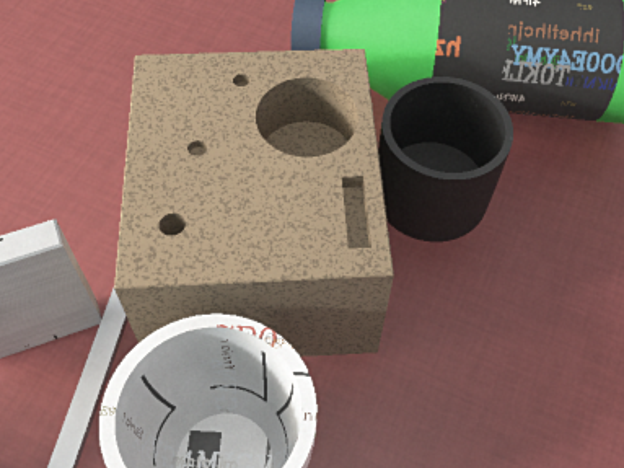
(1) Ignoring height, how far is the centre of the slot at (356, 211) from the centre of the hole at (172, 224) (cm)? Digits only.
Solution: 6
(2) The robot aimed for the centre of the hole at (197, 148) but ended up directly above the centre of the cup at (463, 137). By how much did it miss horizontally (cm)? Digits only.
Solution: 10
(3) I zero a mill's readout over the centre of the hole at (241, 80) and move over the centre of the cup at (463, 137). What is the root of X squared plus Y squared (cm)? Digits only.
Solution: 8
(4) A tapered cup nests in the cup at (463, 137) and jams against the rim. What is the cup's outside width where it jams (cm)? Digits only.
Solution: 5
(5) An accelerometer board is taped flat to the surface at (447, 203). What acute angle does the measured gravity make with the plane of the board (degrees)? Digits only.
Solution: 0
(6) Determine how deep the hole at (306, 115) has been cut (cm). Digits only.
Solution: 3
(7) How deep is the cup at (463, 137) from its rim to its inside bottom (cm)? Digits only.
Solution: 4
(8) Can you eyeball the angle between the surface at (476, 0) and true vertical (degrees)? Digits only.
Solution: 84
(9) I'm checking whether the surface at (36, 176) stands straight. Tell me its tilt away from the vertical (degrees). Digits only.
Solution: 90
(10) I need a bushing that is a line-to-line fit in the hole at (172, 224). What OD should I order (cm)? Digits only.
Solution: 1
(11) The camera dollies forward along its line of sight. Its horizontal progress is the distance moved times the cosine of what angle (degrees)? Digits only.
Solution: 59
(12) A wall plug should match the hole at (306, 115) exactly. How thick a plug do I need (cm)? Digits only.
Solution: 4
